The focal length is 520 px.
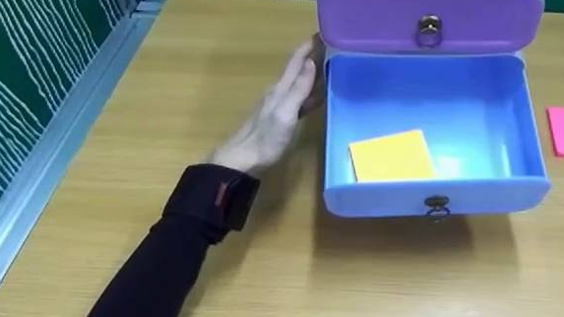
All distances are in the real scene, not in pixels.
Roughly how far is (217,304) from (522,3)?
0.391m

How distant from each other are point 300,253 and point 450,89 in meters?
0.232

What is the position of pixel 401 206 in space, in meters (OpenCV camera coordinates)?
(0.105, 0.043, 0.453)

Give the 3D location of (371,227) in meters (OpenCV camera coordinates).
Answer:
(0.094, 0.072, 0.541)

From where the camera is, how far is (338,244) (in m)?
0.536

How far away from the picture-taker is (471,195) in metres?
0.442

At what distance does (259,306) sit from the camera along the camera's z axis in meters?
0.509

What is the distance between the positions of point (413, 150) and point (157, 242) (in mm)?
243

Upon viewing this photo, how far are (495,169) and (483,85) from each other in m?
0.105

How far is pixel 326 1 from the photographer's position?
45.7cm

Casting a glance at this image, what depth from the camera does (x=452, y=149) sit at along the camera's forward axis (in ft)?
1.629

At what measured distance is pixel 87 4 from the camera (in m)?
0.843

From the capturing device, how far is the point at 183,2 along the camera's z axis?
822mm

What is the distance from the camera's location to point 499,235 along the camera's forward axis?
0.510 m

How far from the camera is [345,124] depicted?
1.721 feet

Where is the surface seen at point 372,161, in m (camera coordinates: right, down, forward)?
(0.087, 0.004, 0.499)
